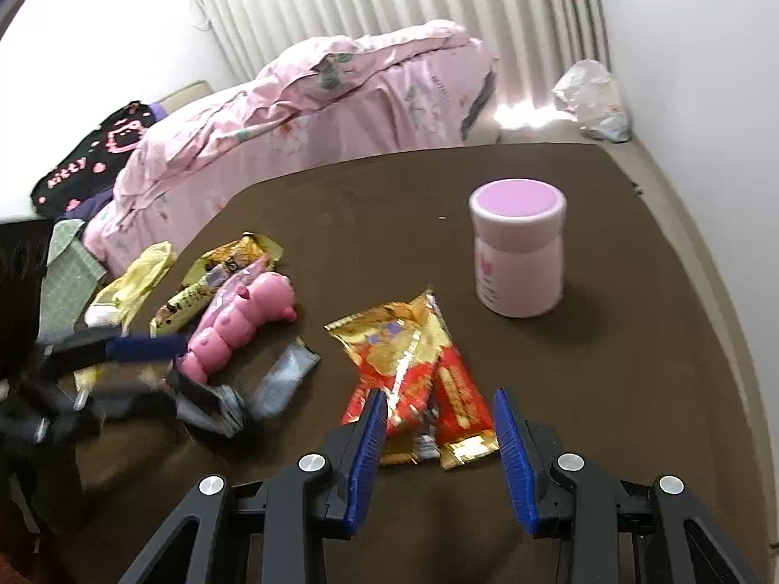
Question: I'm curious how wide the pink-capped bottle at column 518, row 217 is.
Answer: 47 mm

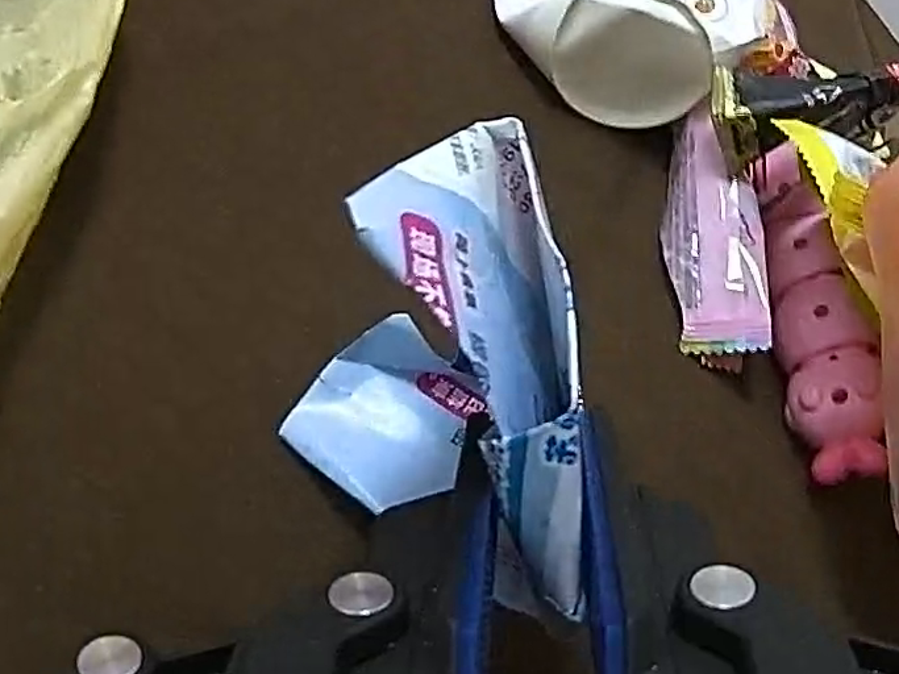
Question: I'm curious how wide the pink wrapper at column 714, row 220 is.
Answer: 28 mm

